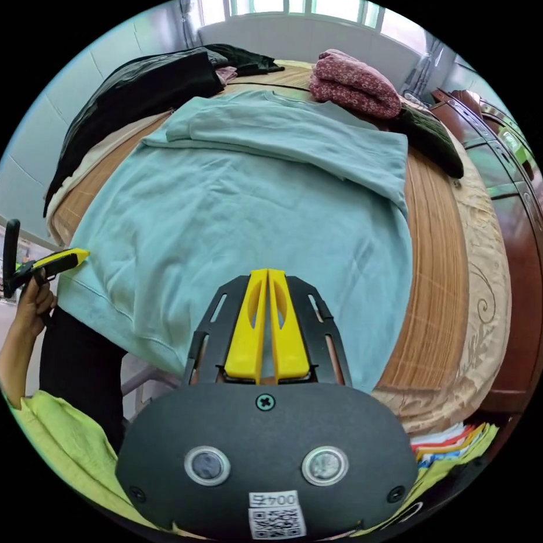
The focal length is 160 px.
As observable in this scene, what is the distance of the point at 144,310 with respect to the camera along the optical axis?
6.74 inches

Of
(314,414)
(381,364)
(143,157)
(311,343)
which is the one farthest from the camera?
(143,157)

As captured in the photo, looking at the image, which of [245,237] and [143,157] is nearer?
[245,237]

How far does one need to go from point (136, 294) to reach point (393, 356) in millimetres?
364

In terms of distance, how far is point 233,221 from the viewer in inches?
8.24

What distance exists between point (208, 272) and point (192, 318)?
0.058m

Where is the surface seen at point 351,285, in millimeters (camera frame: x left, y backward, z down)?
(-102, -190, 17)

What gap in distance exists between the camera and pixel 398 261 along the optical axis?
0.643 ft

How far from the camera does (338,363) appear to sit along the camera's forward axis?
6.1 cm

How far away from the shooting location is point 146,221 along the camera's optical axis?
207mm

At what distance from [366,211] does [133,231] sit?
37.3cm

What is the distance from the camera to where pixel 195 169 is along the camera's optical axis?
0.782ft

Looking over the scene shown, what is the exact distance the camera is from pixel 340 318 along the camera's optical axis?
0.586 feet

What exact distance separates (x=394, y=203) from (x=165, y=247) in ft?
1.145

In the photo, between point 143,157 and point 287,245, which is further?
point 143,157

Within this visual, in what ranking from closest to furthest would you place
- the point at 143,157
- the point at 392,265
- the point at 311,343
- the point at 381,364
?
the point at 311,343, the point at 381,364, the point at 392,265, the point at 143,157

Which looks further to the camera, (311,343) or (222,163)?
(222,163)

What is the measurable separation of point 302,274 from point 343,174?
0.572 ft

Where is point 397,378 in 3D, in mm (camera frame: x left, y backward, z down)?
(-185, -162, 152)

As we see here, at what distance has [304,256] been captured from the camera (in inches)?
7.83

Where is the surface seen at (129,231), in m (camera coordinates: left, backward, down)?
(0.236, -0.205, -0.070)

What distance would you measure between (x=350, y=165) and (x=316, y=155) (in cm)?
5.7

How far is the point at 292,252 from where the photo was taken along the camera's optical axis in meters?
0.201
